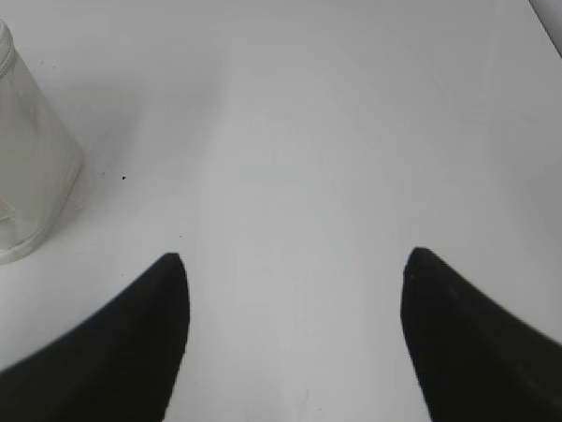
### How far the fingers are from the bag located at x=27, y=172?
30.4 cm.

